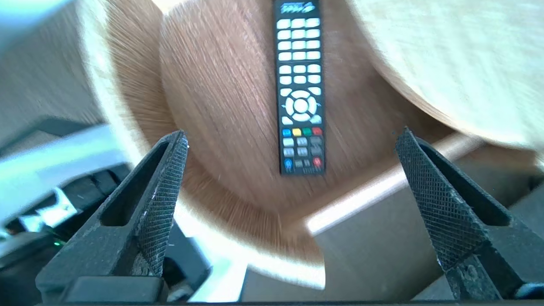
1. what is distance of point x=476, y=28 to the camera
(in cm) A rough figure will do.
Roughly 22 centimetres.
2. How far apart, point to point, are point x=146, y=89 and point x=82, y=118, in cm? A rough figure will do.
Somewhere around 57 centimetres.
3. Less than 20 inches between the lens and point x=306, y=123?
yes
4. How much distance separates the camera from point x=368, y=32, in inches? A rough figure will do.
Approximately 9 inches.
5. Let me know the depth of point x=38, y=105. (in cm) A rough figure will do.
The depth is 73 centimetres.
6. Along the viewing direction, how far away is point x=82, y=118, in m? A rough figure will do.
Its depth is about 0.72 metres.
